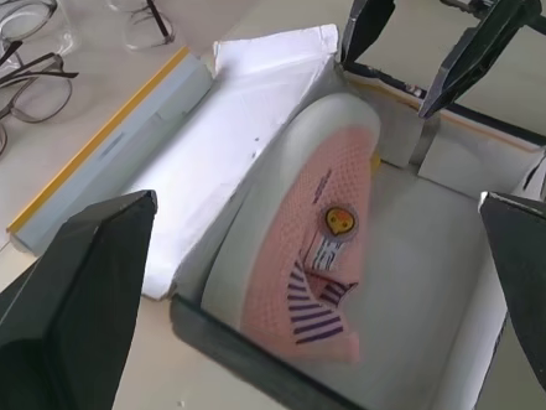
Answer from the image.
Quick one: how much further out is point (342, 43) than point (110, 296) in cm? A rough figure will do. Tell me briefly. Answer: That's about 21 cm.
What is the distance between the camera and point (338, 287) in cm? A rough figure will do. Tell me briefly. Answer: Looks like 27 cm.
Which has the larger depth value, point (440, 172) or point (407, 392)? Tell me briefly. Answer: Point (440, 172) is further away.
